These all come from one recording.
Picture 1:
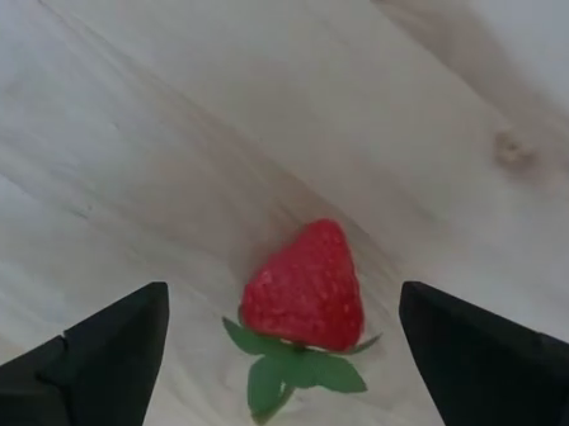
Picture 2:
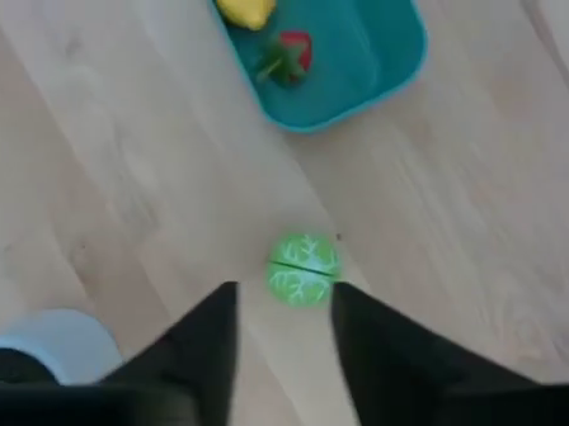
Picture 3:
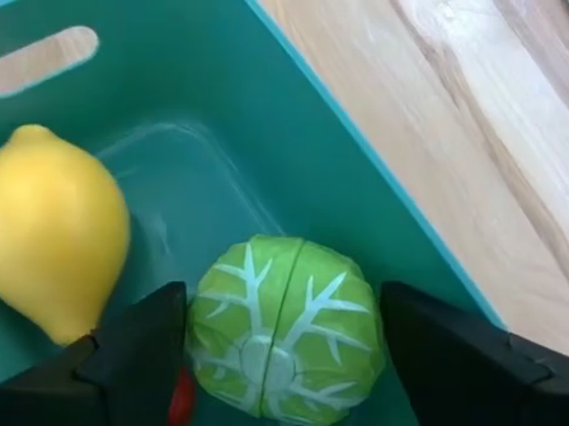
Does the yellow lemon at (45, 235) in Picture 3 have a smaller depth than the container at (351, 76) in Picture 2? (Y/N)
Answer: Y
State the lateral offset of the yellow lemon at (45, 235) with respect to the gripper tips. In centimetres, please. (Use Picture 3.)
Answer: left by 6.0
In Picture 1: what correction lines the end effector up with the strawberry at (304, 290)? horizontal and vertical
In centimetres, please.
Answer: right by 0.3 and up by 0.8
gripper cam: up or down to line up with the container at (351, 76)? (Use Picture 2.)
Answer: up
